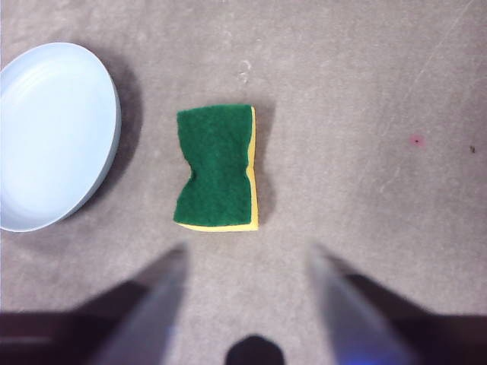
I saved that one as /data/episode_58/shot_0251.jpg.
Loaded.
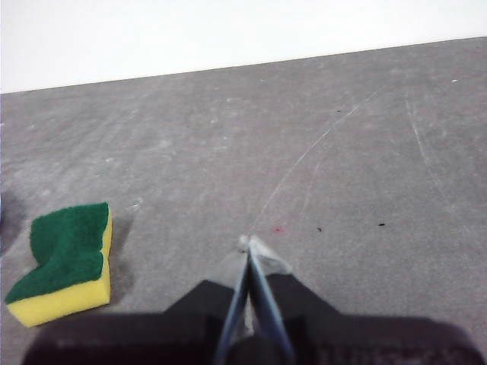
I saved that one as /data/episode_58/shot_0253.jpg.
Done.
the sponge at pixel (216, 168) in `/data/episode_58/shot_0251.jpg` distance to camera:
0.272 metres
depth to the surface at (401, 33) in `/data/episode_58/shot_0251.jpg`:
0.281 metres
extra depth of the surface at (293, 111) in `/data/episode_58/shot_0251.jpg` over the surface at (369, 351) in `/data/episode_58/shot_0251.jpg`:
0.213 metres
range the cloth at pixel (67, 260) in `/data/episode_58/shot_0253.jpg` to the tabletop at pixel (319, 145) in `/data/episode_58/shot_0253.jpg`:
0.294 metres
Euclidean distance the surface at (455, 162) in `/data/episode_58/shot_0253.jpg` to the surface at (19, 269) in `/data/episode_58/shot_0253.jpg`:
0.434 metres
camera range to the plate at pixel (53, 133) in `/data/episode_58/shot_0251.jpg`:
0.373 metres
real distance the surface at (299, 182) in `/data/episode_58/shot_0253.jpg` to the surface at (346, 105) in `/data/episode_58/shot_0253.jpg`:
0.198 metres
